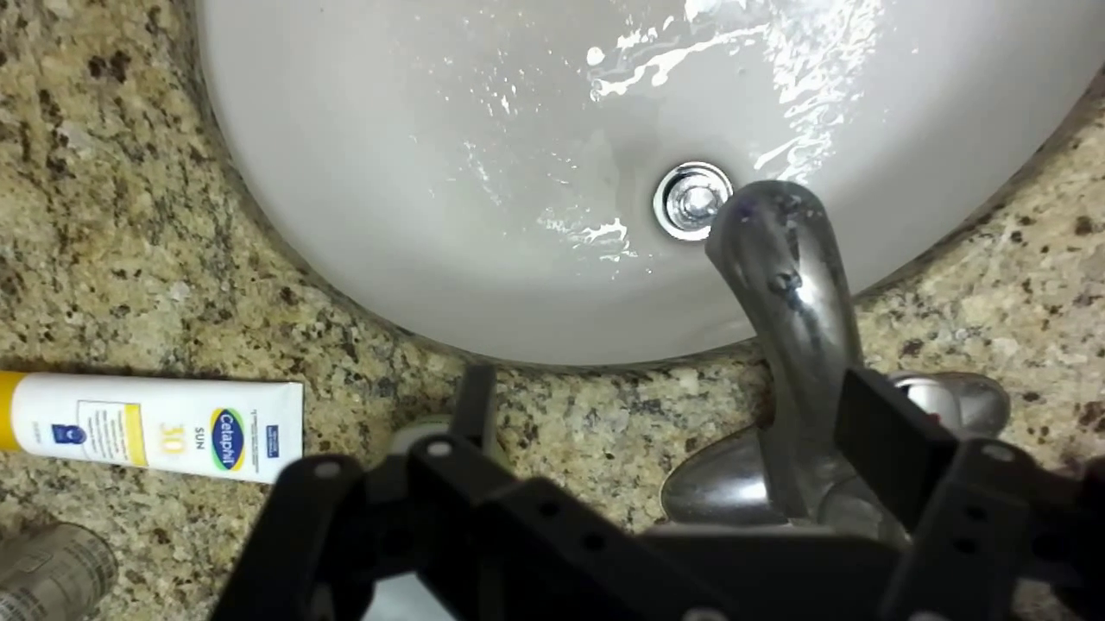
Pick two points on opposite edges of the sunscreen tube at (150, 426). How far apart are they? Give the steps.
True span ~ 4.5 cm
Endpoints: (149, 467), (153, 378)
Span in the image = sqrt((153 - 149)**2 + (467 - 378)**2) = 89 px
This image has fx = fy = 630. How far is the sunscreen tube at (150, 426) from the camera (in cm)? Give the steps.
Distance from the camera = focal length * true span / span in the image = 630 * 4.5 / 89 = 31.9 cm
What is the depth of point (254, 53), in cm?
28.4
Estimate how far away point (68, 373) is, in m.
0.32
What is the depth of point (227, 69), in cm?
28.7
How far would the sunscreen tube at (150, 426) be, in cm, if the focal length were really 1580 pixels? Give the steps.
Distance from the camera = focal length * true span / span in the image = 1580 * 4.5 / 89 = 79.9 cm
